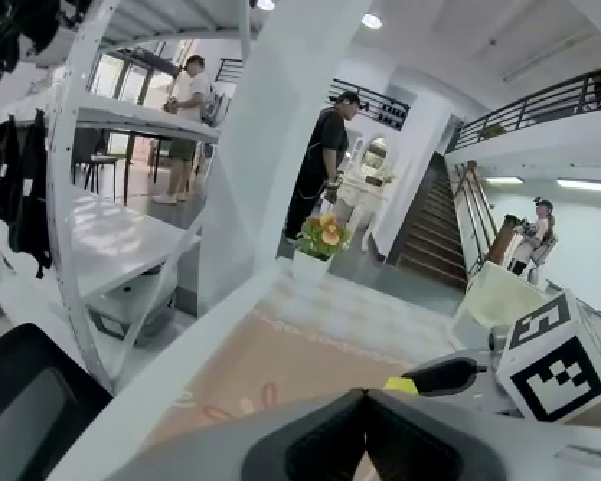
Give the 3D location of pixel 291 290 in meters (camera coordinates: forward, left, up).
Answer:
(0.403, 0.018, -0.091)

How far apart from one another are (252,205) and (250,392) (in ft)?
1.890

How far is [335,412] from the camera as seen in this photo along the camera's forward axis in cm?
6.8

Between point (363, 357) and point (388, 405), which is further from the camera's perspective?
point (363, 357)

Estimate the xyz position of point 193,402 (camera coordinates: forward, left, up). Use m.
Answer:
(0.162, 0.106, -0.138)

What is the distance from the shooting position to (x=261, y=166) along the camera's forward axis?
662mm

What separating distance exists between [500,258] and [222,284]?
313.2 cm

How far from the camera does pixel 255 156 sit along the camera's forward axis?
25.94 inches

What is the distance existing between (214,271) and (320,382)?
0.665m

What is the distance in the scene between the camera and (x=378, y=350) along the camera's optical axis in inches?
11.24

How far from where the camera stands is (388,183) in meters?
2.571

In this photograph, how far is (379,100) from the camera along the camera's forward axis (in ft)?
15.674

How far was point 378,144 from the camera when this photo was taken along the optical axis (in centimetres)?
288.0

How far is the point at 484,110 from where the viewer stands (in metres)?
3.669

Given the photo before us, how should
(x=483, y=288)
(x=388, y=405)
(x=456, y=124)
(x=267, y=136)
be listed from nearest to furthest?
(x=388, y=405), (x=483, y=288), (x=267, y=136), (x=456, y=124)

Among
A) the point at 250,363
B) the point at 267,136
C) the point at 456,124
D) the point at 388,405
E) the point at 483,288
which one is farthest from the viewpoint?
the point at 456,124

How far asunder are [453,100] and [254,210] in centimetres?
595.3

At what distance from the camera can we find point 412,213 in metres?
2.322

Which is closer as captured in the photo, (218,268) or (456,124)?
(218,268)

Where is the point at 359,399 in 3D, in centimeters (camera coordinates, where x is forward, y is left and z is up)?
(7.9, -2.4, -7.2)

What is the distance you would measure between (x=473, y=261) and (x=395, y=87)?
14.915 feet

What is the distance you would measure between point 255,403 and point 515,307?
42.1 centimetres

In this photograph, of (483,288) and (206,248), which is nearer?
(483,288)
